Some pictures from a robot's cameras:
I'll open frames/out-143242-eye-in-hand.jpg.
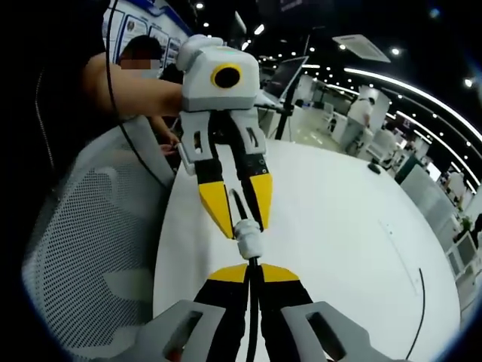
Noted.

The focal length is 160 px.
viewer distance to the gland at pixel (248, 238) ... 11.6 centimetres.
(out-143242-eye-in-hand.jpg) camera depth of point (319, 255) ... 25.7 centimetres.
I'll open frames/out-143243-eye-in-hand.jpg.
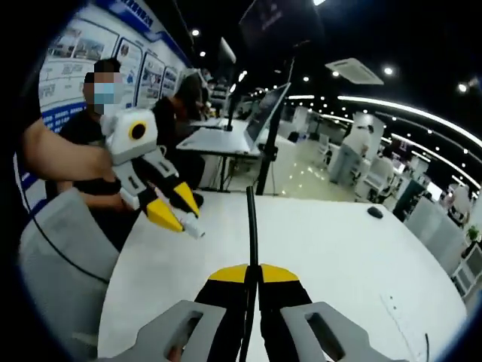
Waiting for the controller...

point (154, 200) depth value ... 16.6 centimetres.
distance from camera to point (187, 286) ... 22.6 centimetres.
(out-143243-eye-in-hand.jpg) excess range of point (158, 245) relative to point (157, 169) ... 8.9 centimetres.
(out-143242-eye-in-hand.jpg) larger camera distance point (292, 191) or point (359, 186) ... Point (359, 186).
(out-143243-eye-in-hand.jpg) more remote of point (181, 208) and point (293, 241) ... Point (293, 241).
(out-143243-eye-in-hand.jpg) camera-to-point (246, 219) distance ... 43.5 centimetres.
